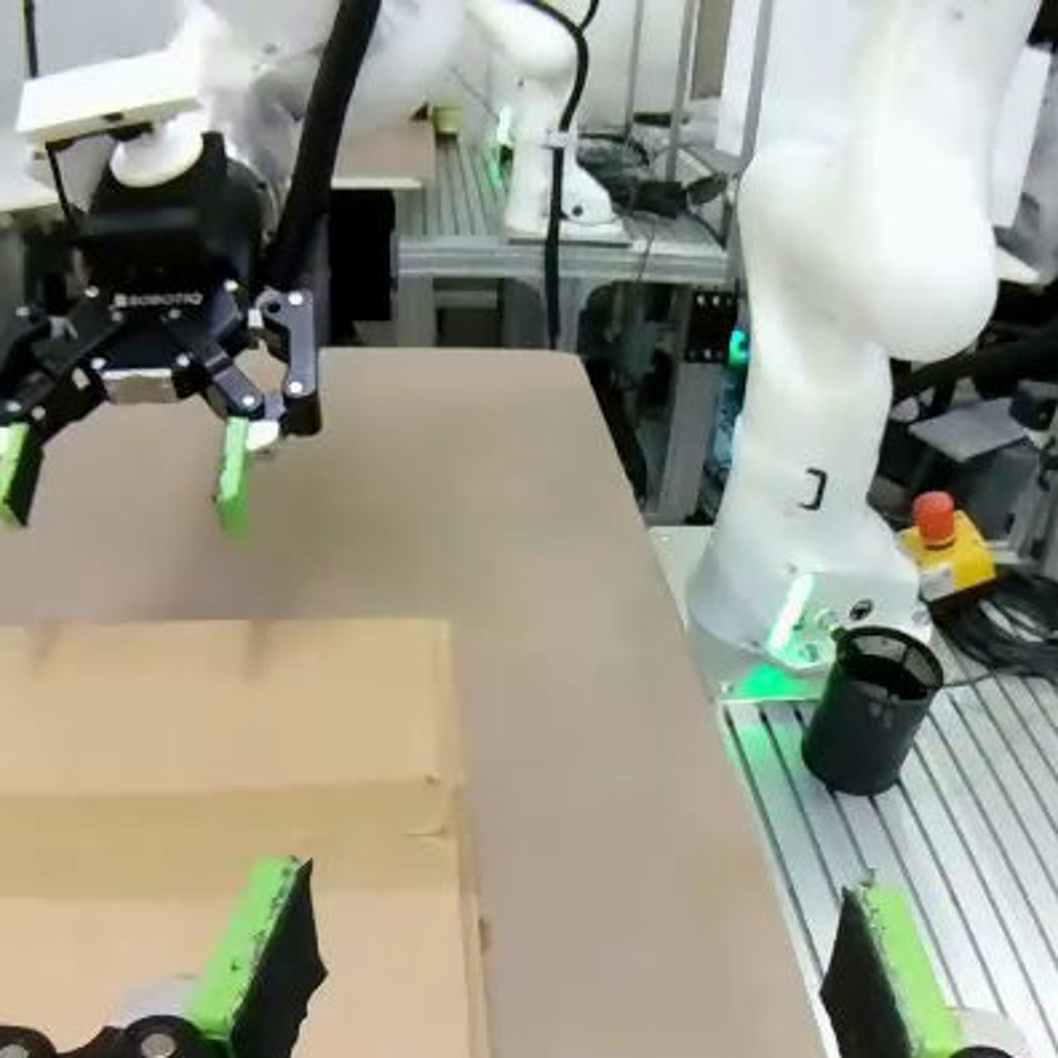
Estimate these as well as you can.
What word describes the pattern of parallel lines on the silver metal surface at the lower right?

Striped

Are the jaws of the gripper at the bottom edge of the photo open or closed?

The jaws are open, spread wide apart.

Which is the more distant of the black cup at (877, 706) and the red stop button at (939, 516)?

the red stop button

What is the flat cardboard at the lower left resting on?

The brown tabletop

